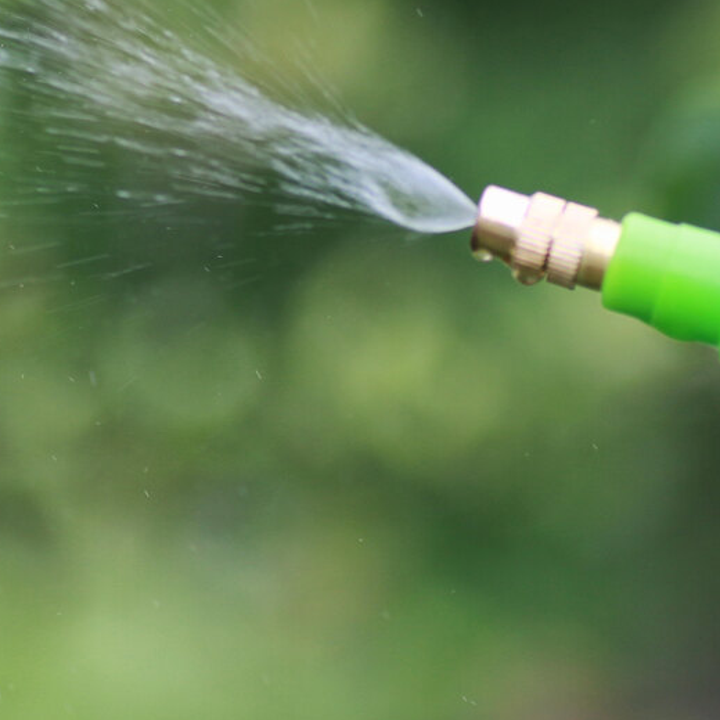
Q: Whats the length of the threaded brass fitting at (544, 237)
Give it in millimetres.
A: 17 mm
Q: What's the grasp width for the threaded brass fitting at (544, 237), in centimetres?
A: 1.1 cm
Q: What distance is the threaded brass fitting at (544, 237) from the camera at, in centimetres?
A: 25.1 cm
